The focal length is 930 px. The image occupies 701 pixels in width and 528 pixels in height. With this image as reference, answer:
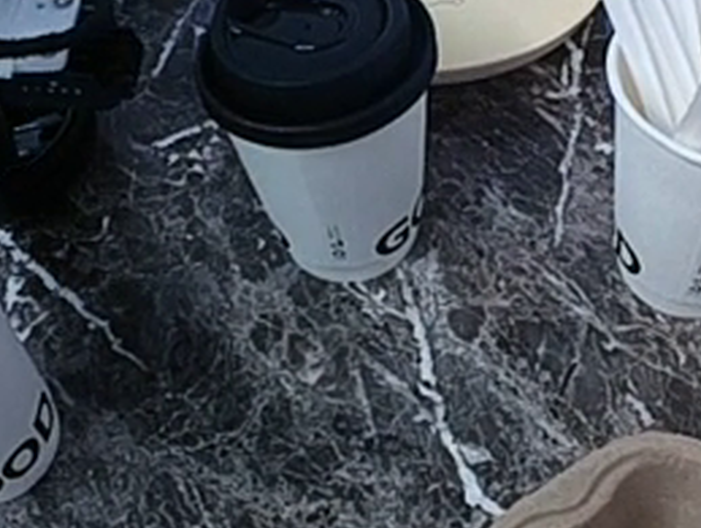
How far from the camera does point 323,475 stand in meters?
0.35

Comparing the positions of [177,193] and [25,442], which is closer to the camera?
[25,442]

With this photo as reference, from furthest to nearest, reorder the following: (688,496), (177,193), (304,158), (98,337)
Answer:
1. (177,193)
2. (98,337)
3. (304,158)
4. (688,496)

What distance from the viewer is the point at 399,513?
13.37 inches

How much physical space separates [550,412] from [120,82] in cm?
20.6

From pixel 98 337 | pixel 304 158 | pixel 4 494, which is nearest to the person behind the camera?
pixel 304 158

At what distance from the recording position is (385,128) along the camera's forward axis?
0.32 metres

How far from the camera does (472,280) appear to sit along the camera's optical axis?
39.6 cm

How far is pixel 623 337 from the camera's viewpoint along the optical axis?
0.37 meters

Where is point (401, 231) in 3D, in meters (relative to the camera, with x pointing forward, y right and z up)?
(0.382, 0.021, 0.013)

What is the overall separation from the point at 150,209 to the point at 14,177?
68mm

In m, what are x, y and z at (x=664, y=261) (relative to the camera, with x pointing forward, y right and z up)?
(0.343, 0.121, 0.002)

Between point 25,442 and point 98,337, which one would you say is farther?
point 98,337

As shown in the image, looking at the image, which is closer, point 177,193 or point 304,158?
point 304,158

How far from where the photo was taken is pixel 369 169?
13.10 inches

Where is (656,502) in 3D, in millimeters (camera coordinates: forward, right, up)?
(298, 105, -80)

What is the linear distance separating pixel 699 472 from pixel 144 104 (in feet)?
1.11

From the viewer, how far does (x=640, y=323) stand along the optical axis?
1.224 feet

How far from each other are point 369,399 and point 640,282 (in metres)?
0.12

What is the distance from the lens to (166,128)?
1.555ft

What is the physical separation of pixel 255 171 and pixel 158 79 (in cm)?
17.9

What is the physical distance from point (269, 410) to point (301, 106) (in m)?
0.13

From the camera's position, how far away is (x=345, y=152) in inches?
12.61
